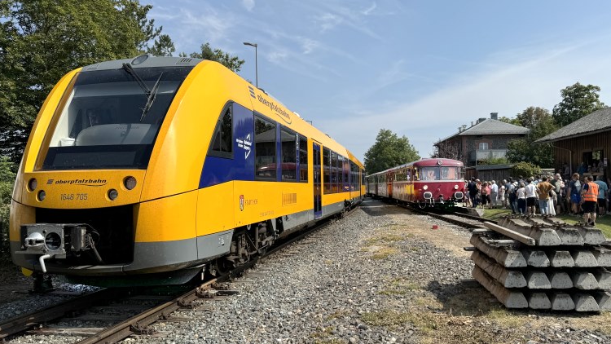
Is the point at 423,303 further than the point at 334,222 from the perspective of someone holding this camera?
No

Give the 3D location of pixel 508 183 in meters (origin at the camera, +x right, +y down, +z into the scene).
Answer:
(9.64, 0.56, 20.72)

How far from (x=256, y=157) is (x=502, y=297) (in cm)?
408

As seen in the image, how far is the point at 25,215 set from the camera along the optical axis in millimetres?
4795

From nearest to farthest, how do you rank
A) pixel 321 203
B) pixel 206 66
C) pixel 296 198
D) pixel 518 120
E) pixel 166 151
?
pixel 166 151, pixel 206 66, pixel 296 198, pixel 321 203, pixel 518 120

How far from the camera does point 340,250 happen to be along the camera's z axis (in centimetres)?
1047

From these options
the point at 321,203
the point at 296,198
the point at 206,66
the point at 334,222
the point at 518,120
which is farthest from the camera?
the point at 518,120

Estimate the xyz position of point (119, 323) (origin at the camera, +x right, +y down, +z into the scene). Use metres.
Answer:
(-2.09, 1.70, 4.83)

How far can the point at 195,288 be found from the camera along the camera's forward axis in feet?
20.9

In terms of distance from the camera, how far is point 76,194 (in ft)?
15.2

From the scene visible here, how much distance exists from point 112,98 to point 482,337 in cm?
505

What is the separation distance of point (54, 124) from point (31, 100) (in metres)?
14.4

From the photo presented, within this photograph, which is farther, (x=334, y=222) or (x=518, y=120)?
(x=518, y=120)

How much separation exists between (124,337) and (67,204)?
1537 millimetres

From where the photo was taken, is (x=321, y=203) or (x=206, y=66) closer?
(x=206, y=66)

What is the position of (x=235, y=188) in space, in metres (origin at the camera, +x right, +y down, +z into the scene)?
(-0.99, 0.24, 6.11)

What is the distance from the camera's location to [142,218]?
4.57 metres

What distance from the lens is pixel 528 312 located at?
16.3 feet

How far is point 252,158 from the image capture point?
6.92m

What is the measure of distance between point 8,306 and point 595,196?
45.8ft

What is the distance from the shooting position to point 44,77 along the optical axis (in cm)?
1704

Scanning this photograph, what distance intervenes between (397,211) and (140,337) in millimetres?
21069

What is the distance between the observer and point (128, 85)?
5.53 m
